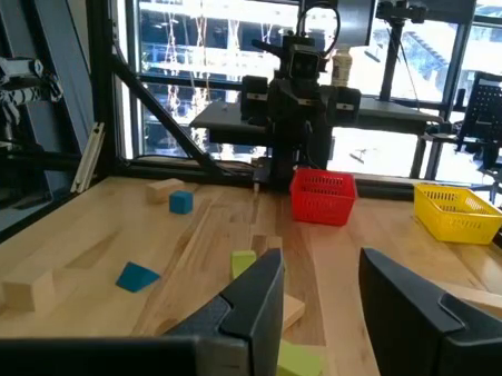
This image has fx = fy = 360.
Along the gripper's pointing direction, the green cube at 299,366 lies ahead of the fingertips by 0.136 m.
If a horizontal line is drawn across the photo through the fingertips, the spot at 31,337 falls below it.
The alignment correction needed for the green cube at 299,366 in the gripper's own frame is 0.003 m to the left and 0.178 m down.
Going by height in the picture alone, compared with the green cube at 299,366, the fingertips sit higher.
